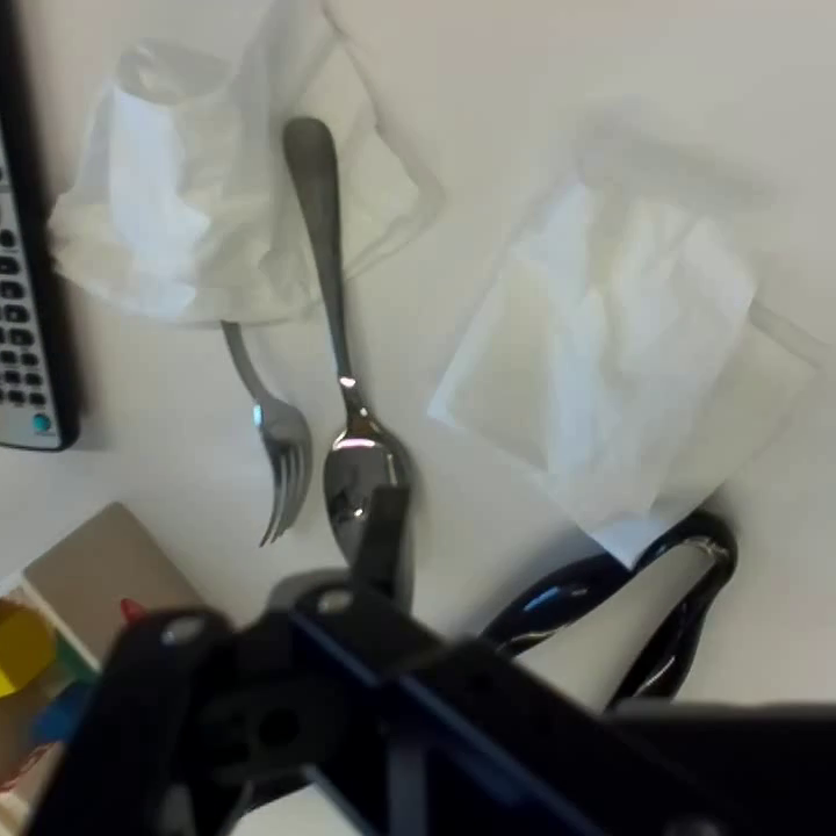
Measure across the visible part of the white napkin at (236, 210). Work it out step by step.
Physical size ≈ 10.4 cm
Opposite edges: (133, 47), (300, 310)
Size in pixels = √((300 − 133)² + (310 − 47)²) = 312 px
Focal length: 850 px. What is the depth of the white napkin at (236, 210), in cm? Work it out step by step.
Distance from the camera = focal length × physical size / size in pixels = 850 × 10.4 / 312 = 28.3 cm
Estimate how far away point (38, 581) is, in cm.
34.3
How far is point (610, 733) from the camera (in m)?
0.083
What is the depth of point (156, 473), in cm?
38.4
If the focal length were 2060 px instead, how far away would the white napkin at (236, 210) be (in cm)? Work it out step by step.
Distance from the camera = focal length × physical size / size in pixels = 2060 × 10.4 / 312 = 68.7 cm
